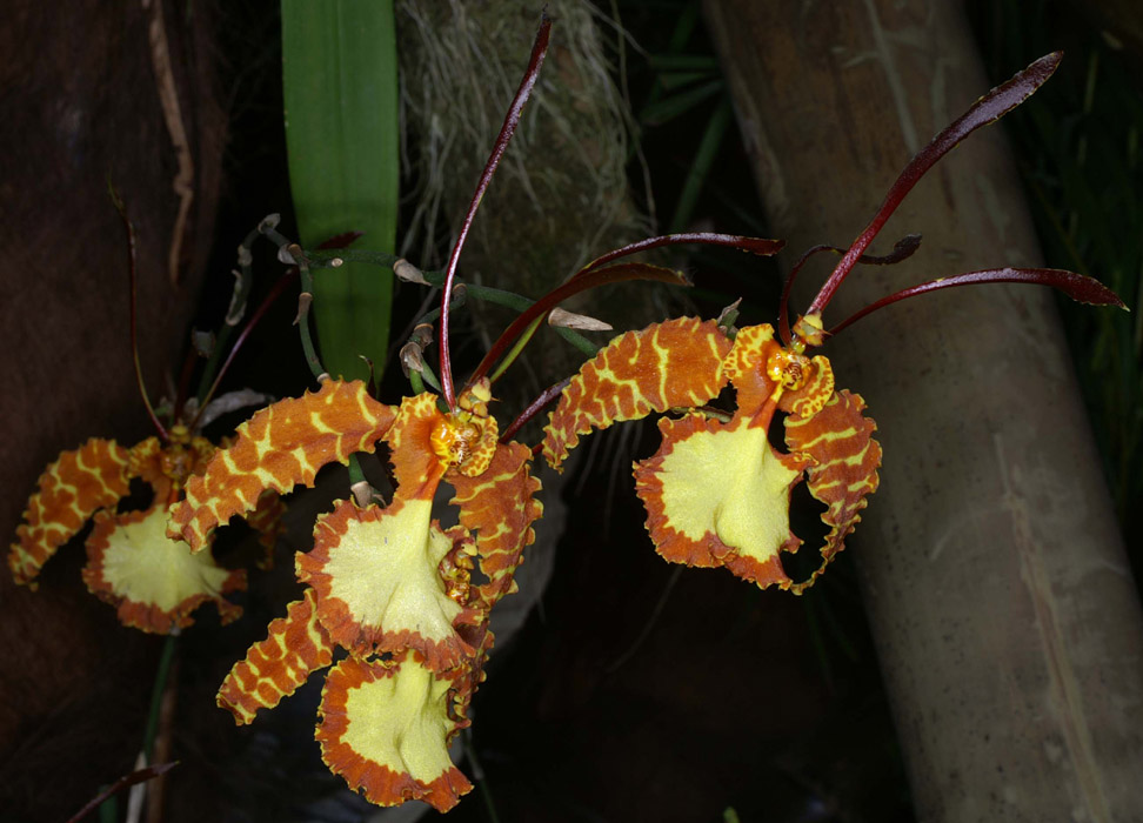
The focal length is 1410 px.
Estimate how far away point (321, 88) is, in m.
0.380
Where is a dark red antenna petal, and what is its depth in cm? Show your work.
Location: (482, 188)
Edges: (450, 407), (542, 12)
Apparent size = √((542 - 450)² + (407 - 12)²) = 406 px
Physical size ≈ 8.2 cm
Distance from the camera = focal length · physical size / apparent size = 1410 · 8.2 / 406 = 28.5 cm
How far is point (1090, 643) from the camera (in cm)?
39.2
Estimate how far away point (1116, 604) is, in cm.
40.0
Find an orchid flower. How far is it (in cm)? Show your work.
Location: (769, 377)
Edges: (647, 514), (1056, 62)
Apparent size = √((1056 - 647)² + (514 - 62)²) = 610 px
Physical size ≈ 13.4 cm
Distance from the camera = focal length · physical size / apparent size = 1410 · 13.4 / 610 = 31.0 cm
